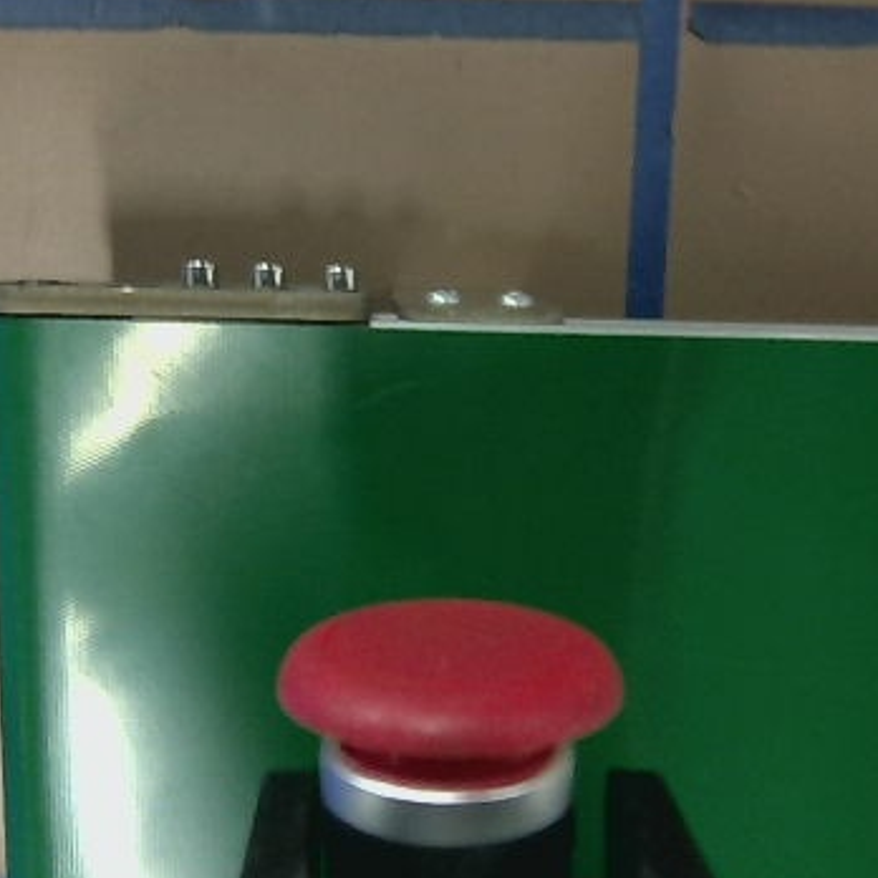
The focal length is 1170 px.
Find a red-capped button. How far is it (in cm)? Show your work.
Position in the image: (427, 690)
Opposite edges: (281, 690), (621, 690)
Span in pixels = 621 - 281 = 340 px
Physical span: about 4.4 cm
Depth = focal length * physical span / span in pixels = 1170 * 4.4 / 340 = 15.1 cm
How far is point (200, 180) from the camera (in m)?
0.298
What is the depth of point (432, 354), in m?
0.236
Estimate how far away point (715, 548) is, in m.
0.244
